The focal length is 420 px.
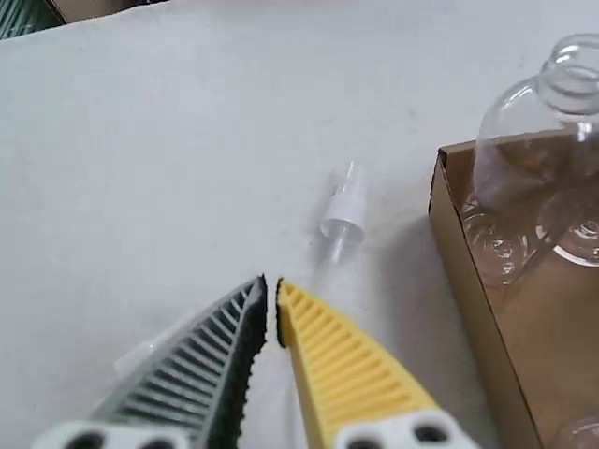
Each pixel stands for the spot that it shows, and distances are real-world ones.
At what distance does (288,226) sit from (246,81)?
0.13 meters

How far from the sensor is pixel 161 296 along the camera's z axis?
224 mm

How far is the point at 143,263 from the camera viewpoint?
236 mm

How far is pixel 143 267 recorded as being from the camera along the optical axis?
0.769 feet

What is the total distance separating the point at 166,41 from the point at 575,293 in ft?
1.08

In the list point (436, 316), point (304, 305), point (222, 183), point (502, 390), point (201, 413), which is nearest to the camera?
point (201, 413)

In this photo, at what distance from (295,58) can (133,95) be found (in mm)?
122

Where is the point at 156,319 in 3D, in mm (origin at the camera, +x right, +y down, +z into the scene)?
(-73, 48, 217)

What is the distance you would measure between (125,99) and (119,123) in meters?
0.02

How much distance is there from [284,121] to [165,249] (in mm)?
113

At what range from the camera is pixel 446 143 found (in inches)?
9.92

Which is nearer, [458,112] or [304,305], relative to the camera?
[304,305]

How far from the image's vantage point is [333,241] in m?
0.23

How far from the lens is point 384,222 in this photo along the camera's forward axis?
229mm

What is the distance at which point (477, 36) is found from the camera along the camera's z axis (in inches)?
11.72

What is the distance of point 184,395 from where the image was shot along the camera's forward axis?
0.09 metres

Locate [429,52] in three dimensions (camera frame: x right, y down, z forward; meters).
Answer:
(0.090, -0.121, 0.296)

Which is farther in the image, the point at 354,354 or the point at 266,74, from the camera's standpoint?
the point at 266,74

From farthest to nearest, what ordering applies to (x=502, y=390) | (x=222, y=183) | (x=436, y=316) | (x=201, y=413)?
1. (x=222, y=183)
2. (x=436, y=316)
3. (x=502, y=390)
4. (x=201, y=413)

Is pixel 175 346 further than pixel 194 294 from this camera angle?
No

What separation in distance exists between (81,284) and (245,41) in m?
0.21

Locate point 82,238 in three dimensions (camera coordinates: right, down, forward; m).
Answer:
(-0.128, 0.007, 0.250)

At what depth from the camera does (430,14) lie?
1.042ft
